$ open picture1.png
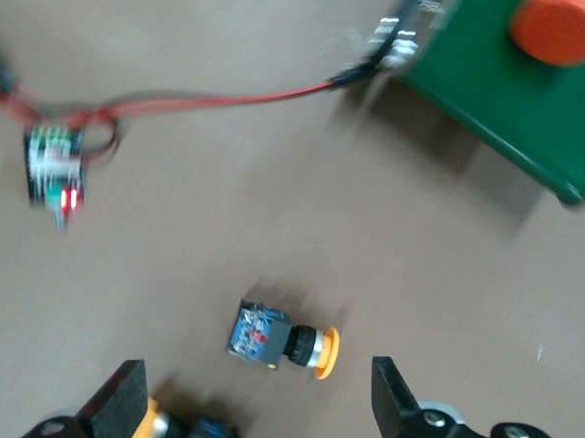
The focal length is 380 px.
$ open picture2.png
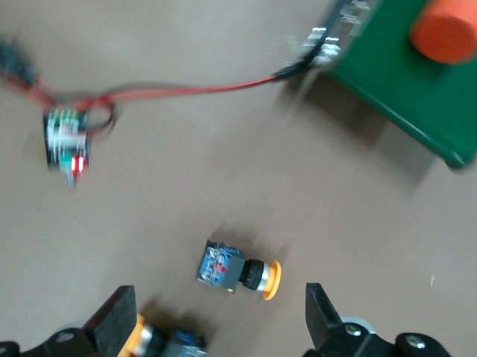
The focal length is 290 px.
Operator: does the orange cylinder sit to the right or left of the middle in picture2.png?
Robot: Right.
